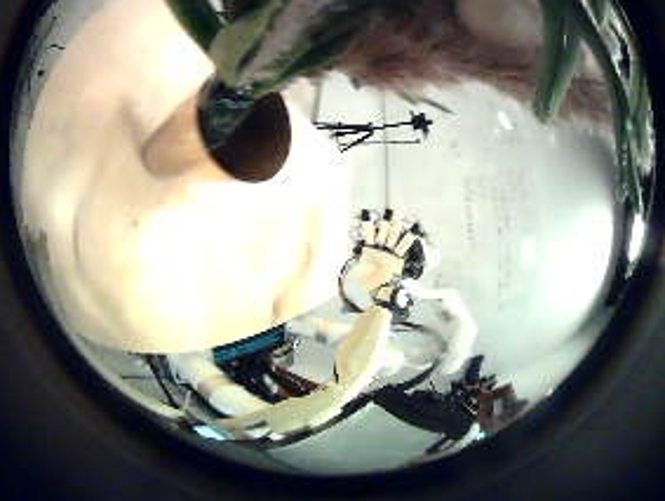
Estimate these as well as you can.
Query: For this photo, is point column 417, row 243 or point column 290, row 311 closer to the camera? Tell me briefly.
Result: Pretty sure it's point column 417, row 243.
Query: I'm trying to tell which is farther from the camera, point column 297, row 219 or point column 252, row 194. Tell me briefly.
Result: Looks like point column 297, row 219.
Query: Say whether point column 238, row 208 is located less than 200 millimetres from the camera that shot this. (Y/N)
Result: N
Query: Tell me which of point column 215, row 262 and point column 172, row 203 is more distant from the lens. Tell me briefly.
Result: Point column 215, row 262, I'd say.
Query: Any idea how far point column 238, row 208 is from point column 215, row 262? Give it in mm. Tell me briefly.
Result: 142 millimetres
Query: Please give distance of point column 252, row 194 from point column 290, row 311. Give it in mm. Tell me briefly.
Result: Around 428 millimetres.
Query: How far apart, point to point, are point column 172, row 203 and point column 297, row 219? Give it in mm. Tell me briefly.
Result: 414 millimetres
